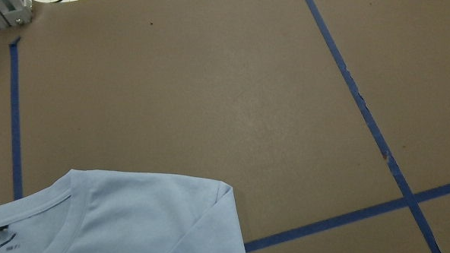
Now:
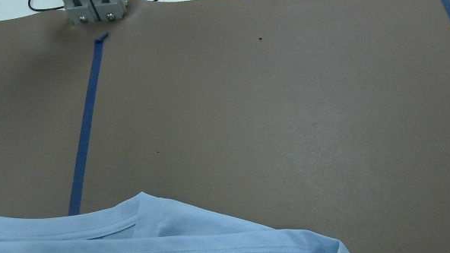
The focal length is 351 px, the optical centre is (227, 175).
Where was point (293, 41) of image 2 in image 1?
[179, 22]
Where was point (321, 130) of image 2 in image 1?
[206, 91]
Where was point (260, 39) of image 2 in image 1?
[151, 24]
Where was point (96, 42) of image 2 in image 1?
[10, 45]
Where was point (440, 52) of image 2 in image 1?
[293, 16]
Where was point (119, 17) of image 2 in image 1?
[27, 21]
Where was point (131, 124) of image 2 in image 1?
[53, 111]
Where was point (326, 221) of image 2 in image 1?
[216, 158]
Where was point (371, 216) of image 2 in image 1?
[247, 148]
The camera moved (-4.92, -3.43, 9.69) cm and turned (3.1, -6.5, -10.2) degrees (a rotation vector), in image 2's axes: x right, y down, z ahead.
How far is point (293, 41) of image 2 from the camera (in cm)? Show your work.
In image 1: (179, 22)
Lens distortion: small
With the camera's turn undone = (179, 22) rotated by (-3.1, 6.5, 10.2) degrees = (245, 42)
Parallax in x = 245 - 293 = -48 px
Pixels from centre = 245 - 227 = 18 px
Depth = (focal length · move right - pixels from centre · move ahead) / parallax = (351 · (-4.92) - 18 · 9.69) / (-48) = (-1726.92 - 174.42) / (-48) = -1901.34 / (-48) = 39.6 cm
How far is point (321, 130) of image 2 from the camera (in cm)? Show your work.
In image 1: (206, 91)
Lens distortion: small
With the camera's turn undone = (206, 91) rotated by (-3.1, 6.5, 10.2) degrees = (259, 112)
Parallax in x = 259 - 321 = -62 px
Pixels from centre = 259 - 227 = 32 px
Depth = (focal length · move right - pixels from centre · move ahead) / parallax = (351 · (-4.92) - 32 · 9.69) / (-62) = (-1726.92 - 310.08) / (-62) = -2037 / (-62) = 32.9 cm
